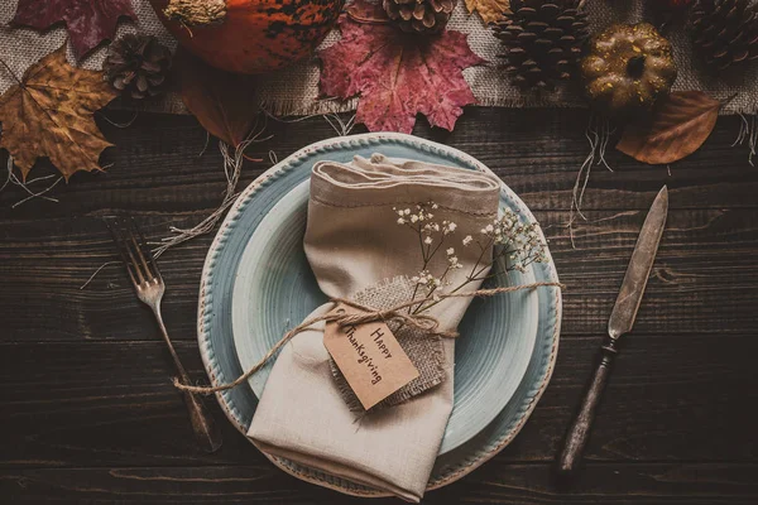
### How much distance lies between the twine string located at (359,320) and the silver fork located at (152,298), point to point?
0.208 m.

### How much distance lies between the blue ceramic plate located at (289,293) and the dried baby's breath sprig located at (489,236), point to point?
0.159 m.

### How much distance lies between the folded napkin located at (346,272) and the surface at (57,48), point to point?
0.314 m.

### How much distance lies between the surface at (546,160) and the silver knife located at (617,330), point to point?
0.151 m.

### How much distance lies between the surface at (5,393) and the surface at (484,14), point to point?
0.503 m.

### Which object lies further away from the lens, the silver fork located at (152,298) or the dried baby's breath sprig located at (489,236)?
The silver fork.

